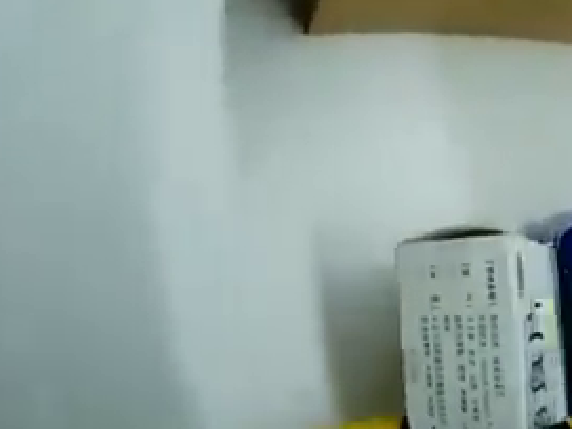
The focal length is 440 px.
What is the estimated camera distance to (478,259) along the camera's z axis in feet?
0.271

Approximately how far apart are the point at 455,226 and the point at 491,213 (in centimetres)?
1.6

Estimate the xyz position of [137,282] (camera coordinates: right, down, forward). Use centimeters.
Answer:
(-5.0, 2.1, 14.0)

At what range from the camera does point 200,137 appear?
0.486 ft

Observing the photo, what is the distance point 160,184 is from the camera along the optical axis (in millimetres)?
145

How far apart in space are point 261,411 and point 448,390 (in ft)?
0.237

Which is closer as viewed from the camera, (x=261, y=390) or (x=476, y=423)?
(x=476, y=423)

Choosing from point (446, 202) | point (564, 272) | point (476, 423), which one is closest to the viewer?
point (476, 423)

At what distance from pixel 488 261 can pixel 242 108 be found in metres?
0.100

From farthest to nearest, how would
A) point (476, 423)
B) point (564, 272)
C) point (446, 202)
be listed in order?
point (446, 202)
point (564, 272)
point (476, 423)

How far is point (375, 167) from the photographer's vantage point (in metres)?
0.149

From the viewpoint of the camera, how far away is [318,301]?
14.1 centimetres

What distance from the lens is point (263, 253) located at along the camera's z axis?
14.3 centimetres

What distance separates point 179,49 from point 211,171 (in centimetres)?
4.8

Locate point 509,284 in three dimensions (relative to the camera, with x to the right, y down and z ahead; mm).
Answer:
(43, 14, 78)

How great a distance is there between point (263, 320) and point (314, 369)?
0.073ft

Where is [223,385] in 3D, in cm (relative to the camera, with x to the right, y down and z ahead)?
(-2.3, 5.3, 13.5)

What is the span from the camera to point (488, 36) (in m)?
0.162

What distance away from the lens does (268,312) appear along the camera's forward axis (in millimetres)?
140

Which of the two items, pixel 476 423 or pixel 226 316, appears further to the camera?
pixel 226 316

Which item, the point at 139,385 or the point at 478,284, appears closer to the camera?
the point at 478,284

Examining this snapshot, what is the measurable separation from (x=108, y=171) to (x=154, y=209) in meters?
0.023

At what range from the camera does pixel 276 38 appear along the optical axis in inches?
6.14
